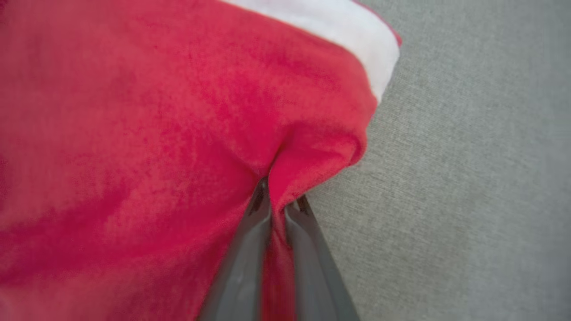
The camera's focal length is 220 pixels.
Q: What's the depth of the spot at (x=347, y=229) in this frame? Tell me briefly.
A: The spot at (x=347, y=229) sits about 10 cm away.
Q: Quick one: depth of the spot at (x=468, y=51)? Tell me briefly.
A: 12 cm from the camera.
Q: How far into the scene is the spot at (x=450, y=29), counting from the camera? Tell me briefly.
A: It's roughly 12 cm from the lens.
Q: In this picture, how far from the camera is the spot at (x=452, y=183)? Tell me briefly.
A: 11 cm, roughly.
Q: what is distance of the spot at (x=398, y=284) to the camera
Tell me briefly.
A: Estimated at 10 cm.
